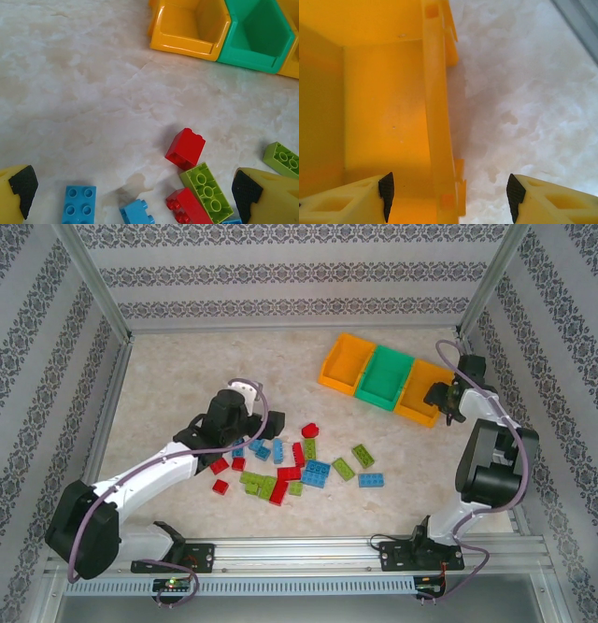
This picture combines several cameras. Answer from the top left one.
**How far is the containers at (248,63) from where the fingertips are (cm)? Reply in plain English.**
The gap is 35.1 centimetres.

